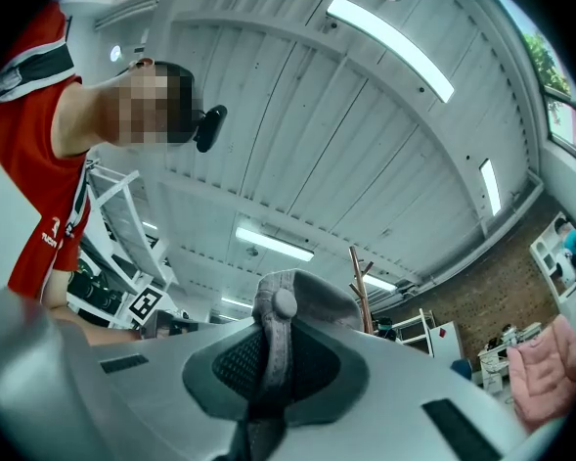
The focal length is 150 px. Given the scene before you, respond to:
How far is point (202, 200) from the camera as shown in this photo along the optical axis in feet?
6.894

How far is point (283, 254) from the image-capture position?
2846 mm

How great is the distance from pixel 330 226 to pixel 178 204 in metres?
2.571

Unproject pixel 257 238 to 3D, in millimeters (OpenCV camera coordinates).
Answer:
(-425, 109, 2039)

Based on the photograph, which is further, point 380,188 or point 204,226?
point 204,226

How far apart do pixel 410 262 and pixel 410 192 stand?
186.2 centimetres

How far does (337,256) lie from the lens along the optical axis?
2722 millimetres

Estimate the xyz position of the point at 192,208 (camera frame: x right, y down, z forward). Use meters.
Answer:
(-1.626, -0.380, 2.234)

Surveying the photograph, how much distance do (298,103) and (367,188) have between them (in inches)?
49.68

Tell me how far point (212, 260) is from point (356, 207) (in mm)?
3232

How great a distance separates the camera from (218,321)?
5.084 m

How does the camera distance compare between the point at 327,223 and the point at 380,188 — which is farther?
the point at 327,223

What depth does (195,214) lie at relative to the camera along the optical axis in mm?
2325

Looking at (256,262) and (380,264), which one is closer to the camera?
(380,264)

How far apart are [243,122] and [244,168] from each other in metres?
0.543

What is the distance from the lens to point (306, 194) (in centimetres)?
190.9

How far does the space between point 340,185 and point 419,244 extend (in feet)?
6.698

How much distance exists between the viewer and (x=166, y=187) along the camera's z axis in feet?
6.365

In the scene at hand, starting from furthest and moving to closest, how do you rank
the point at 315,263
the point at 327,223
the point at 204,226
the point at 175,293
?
the point at 175,293 → the point at 315,263 → the point at 204,226 → the point at 327,223

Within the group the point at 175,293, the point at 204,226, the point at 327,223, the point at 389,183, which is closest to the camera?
the point at 389,183

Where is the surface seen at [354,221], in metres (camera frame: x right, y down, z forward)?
(0.999, -0.137, 2.126)

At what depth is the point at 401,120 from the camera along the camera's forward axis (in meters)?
1.144

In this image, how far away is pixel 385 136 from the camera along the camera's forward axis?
4.248 ft
